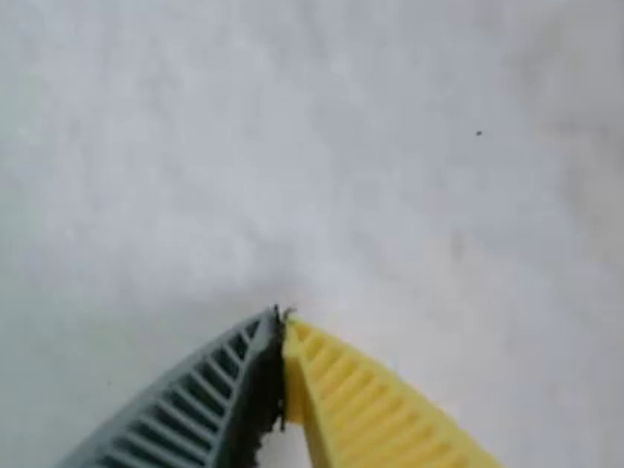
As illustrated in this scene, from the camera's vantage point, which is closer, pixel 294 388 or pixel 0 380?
pixel 294 388

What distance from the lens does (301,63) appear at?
0.512 ft

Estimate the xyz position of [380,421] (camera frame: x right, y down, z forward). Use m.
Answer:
(0.010, 0.028, 0.101)

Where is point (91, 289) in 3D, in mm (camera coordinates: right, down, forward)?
(-51, 13, 157)

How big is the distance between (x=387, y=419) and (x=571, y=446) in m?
0.068

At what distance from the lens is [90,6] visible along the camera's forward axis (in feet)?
0.527

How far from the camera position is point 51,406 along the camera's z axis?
157 millimetres

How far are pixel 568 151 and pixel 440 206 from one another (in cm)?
3.1

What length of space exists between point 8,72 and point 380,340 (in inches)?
4.25

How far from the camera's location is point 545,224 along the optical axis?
15.0 centimetres

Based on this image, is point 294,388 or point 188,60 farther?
point 188,60

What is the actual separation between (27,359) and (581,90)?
0.462 feet

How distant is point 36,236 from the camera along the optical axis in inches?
6.25

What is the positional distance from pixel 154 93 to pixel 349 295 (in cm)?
6.6

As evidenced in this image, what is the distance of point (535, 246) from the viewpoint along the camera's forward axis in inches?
5.91

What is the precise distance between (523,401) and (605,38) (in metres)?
0.083

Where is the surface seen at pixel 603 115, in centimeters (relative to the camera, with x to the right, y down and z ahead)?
(6.6, -2.7, 15.0)

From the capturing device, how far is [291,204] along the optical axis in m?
0.155

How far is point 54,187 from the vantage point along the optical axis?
0.159 meters

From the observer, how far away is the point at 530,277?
15.0cm
